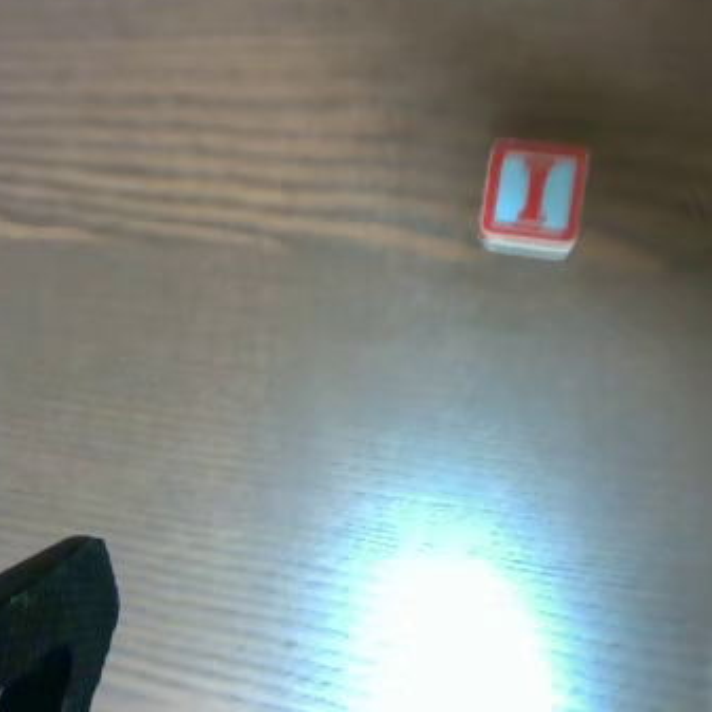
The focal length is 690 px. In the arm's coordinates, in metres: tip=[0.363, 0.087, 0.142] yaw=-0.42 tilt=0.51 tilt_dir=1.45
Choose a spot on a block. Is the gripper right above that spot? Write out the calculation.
Block: at (535, 170)
Where the gripper would land: (488, 440)
Gap right in the picture ≈ 0.017 m
Gap up in the picture ≈ 0.087 m
Picture right, in the arm's axes = (cos(yaw), sin(yaw)) = (cos(-0.42), sin(-0.42)) = (0.913, -0.408)
Picture up, in the arm's axes = (-sin(yaw), cos(yaw)) = (0.408, 0.913)
Move = gap right × picture right + gap up × picture up = 0.017 × (0.913, -0.408) + 0.087 × (0.408, 0.913) = (0.051, 0.072) m
Goal = tip + move = (0.363, 0.087) + (0.051, 0.072) = (0.414, 0.159) m
Distance to move = √(0.051² + 0.072²) = 0.088 m
Lined up (within 0.02 m)? 0.088 ≥ 0.02, so no
